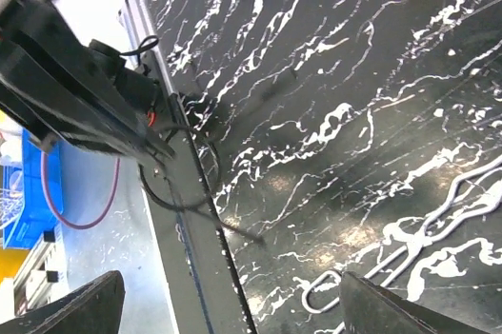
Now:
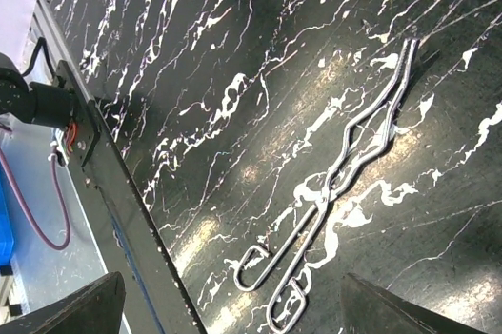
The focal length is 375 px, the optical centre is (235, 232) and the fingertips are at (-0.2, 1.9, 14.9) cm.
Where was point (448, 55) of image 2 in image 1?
out of view
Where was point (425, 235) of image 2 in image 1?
out of view
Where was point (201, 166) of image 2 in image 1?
[285, 182]
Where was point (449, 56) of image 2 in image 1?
out of view
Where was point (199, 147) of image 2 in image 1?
[287, 165]
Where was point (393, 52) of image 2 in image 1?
out of view
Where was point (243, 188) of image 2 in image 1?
[328, 214]
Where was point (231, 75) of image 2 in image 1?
[336, 103]
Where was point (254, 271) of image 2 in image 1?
[325, 295]
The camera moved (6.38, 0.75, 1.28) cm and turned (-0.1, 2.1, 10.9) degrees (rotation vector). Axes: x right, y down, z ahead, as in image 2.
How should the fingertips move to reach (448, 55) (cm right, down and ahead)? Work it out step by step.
In image 1: out of view, so can't triangulate
Depth: about 22.7 cm
Right of the camera: about 13.1 cm
Down from the camera: about -10.9 cm
Offset = (right, down, depth) - fingertips = (13.1, -10.9, 22.7) - (-0.2, 1.9, 14.9) = (13.3, -12.8, 7.8) cm
Between the fingers? no
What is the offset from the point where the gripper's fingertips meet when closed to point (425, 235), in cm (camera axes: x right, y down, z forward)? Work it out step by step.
In image 1: out of view, so can't triangulate
Depth: about 23.8 cm
Right of the camera = (x - centre x) * depth / focal length = (425 - 235) * 23.8 / 375 = 12.1 cm
Down from the camera = (y - centre y) * depth / focal length = (235 - 232) * 23.8 / 375 = 0.2 cm
Offset = (right, down, depth) - fingertips = (12.1, 0.2, 23.8) - (-0.2, 1.9, 14.9) = (12.3, -1.7, 8.9) cm
Between the fingers? no
